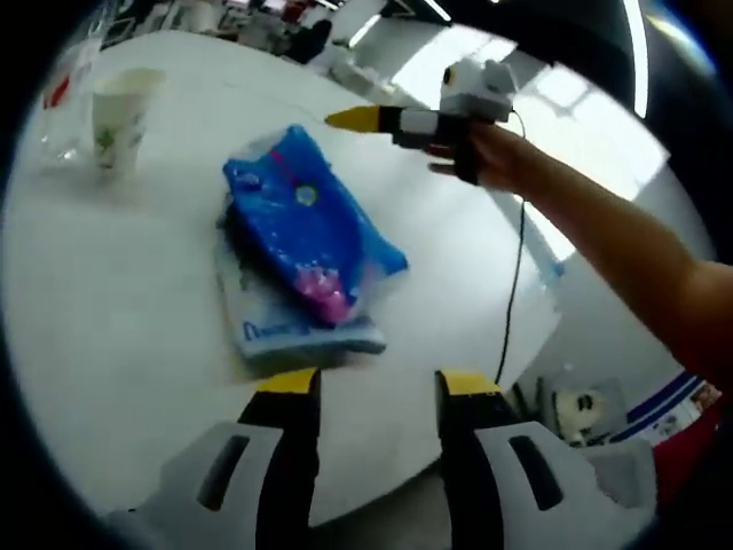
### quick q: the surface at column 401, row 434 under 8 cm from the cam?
No.

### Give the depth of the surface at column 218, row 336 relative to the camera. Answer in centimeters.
~11.8 cm.

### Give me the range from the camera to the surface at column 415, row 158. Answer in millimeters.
~707 mm.

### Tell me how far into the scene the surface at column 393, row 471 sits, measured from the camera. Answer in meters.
~0.129 m.

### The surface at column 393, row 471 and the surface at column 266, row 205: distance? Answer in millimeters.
~204 mm.

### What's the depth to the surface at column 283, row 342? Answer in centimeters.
~12.0 cm.

